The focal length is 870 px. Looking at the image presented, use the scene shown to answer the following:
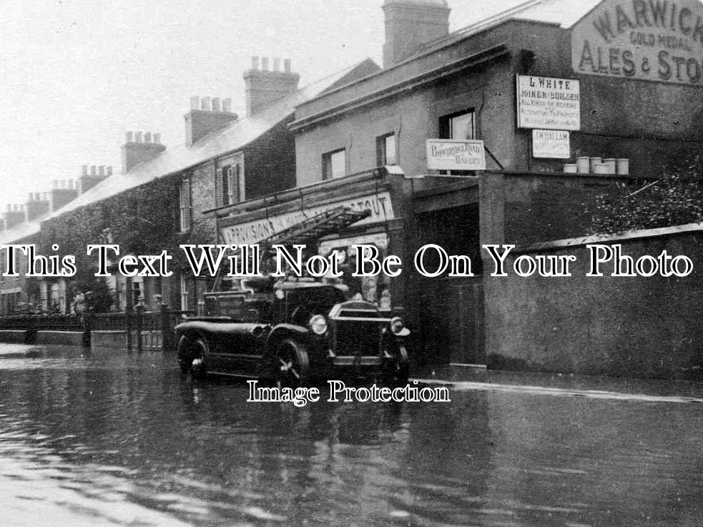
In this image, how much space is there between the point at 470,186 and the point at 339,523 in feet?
41.9

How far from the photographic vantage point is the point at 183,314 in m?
26.5

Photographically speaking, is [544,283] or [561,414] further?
[544,283]

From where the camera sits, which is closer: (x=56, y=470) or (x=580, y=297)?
(x=56, y=470)

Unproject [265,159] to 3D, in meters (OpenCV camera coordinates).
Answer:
(-2.90, -3.53, 29.44)

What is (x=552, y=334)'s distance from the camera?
1504 centimetres

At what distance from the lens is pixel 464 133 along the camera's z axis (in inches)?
760

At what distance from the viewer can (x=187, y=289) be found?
3219 centimetres

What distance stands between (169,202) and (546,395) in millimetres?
23718

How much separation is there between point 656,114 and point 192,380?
1149 cm

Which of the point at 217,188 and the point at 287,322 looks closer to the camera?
the point at 287,322

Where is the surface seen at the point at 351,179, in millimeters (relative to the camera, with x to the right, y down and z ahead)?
(-1, -1999, 20673)

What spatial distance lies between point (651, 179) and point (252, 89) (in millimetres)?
19472

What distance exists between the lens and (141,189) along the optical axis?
34.4m

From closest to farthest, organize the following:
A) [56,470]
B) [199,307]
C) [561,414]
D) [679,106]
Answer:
[56,470]
[561,414]
[679,106]
[199,307]

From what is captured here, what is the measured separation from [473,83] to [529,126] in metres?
1.85

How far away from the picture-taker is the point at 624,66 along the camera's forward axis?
18780 mm

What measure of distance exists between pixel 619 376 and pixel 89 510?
33.2ft

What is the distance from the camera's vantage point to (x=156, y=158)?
140 ft

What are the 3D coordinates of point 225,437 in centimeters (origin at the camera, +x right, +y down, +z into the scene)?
(-126, 174, 871)

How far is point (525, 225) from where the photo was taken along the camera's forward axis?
16.6 m

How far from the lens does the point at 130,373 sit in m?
17.8

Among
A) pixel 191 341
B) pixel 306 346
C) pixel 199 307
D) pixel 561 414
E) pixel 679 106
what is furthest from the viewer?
pixel 199 307
